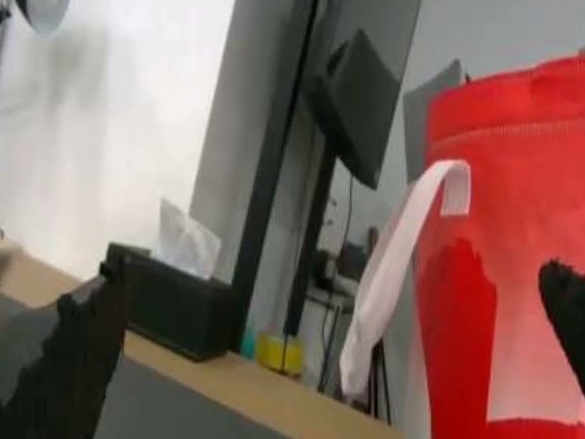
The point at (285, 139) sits 111.2cm from the camera.
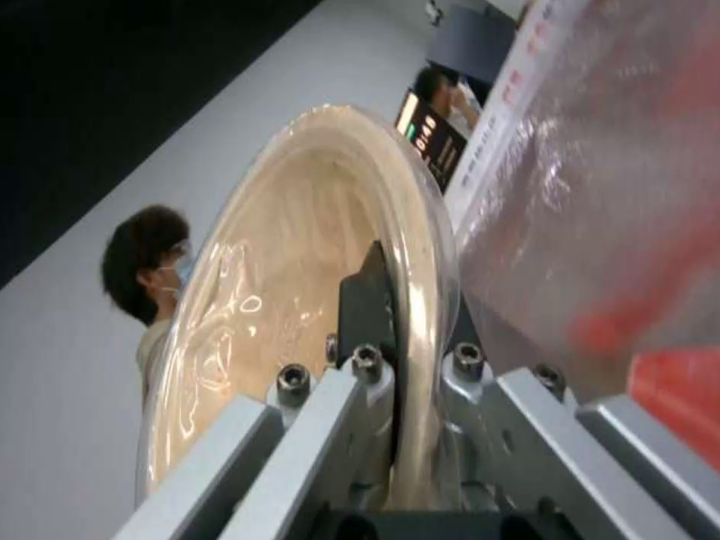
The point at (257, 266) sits 18.9cm from the camera.
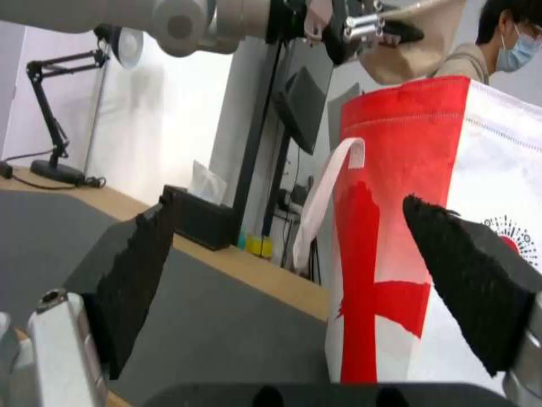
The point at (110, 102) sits 111.3cm from the camera.
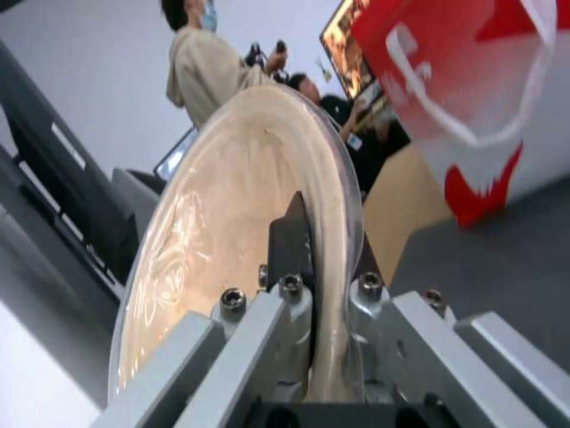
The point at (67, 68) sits 243.5cm from the camera.
